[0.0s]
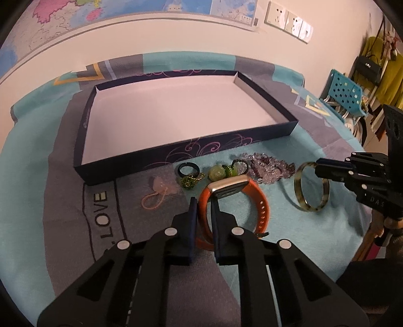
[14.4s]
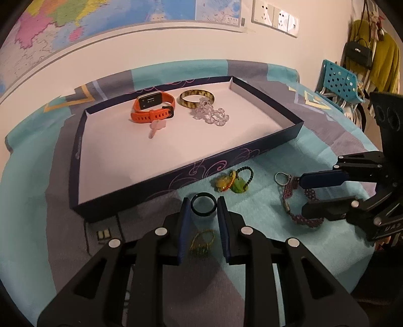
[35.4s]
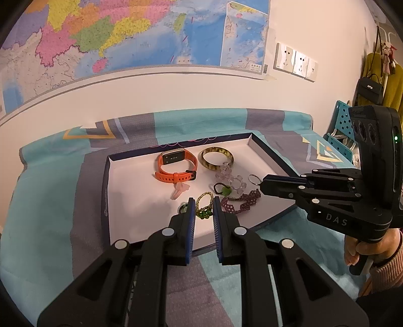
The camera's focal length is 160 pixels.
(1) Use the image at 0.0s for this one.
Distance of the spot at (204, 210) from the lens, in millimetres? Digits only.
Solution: 112
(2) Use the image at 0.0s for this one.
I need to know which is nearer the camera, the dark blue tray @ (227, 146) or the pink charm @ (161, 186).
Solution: pink charm
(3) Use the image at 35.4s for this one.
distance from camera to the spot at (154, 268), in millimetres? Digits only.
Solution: 52
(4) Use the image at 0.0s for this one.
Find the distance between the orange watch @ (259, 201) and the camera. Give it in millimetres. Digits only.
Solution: 136
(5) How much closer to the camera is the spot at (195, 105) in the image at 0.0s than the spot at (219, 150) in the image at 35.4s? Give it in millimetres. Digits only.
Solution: 76
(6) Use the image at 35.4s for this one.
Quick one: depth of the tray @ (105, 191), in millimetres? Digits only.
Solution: 183
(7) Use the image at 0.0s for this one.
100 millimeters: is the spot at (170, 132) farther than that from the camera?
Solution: Yep
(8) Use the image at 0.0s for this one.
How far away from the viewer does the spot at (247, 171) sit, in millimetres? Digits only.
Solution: 161
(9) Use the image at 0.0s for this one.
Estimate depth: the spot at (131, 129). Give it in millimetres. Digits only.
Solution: 180
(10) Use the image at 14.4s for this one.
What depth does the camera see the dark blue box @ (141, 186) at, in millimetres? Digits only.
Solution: 114
